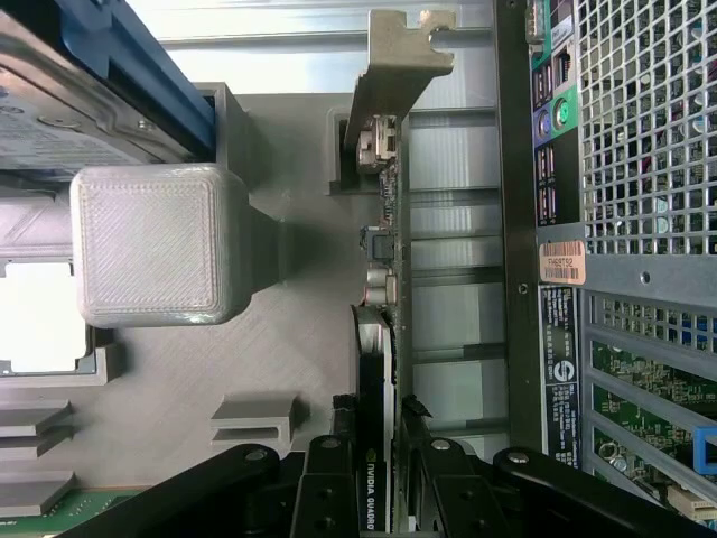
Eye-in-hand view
From where the camera stands, is the gpu at [380, 326] or the bracket at [393, 67] closer?
bracket
How far off is the spot at pixel [64, 73] from whoever took this picture? In m, please. Just the number.
0.089
For this image, determine the depth of the spot at pixel [520, 436]. In m, please. Just the number.
0.217
Tell me which of the spot at pixel [154, 156] and the spot at pixel [586, 419] is more distant from the lens.
spot at pixel [586, 419]
Report the depth value at the spot at pixel [444, 40]. In m, please. Just the number.
0.218
What's the camera's distance to the spot at pixel [528, 322]? In m, please. Just the number.
0.211
